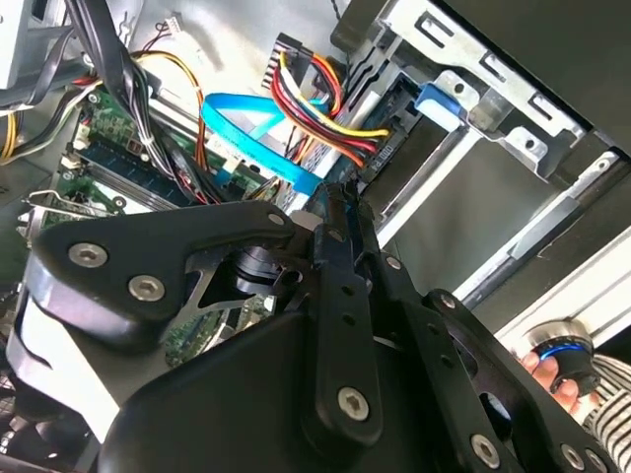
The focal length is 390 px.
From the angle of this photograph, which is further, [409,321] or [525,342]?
[525,342]

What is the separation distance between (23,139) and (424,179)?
0.305 metres

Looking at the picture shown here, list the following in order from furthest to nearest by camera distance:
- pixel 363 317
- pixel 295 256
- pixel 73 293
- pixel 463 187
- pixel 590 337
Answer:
pixel 590 337 → pixel 463 187 → pixel 295 256 → pixel 363 317 → pixel 73 293

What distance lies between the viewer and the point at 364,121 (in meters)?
0.156

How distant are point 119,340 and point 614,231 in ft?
0.548

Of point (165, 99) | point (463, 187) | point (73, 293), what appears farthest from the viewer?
point (165, 99)

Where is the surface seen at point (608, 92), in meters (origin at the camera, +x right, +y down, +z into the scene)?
(0.092, -0.045, 0.121)

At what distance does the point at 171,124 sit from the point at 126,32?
0.289ft

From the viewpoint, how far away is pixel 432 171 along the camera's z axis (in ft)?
0.518

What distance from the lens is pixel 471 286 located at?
0.169 meters

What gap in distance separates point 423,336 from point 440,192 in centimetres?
20.7

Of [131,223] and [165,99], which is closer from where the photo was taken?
[131,223]

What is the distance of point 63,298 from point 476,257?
0.192 m

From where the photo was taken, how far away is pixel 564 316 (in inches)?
15.69

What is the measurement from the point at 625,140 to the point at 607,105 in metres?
0.015

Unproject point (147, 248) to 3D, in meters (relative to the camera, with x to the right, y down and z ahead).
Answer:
(-0.033, 0.003, 0.078)

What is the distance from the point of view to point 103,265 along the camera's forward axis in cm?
6.9

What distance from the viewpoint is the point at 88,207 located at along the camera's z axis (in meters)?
0.318

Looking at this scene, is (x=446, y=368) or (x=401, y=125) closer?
(x=446, y=368)

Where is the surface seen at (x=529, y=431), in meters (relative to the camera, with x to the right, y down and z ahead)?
(0.047, 0.043, 0.084)

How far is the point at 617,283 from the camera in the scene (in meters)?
0.375

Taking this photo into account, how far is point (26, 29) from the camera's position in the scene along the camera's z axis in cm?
13.3

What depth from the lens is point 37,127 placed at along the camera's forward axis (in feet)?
0.975
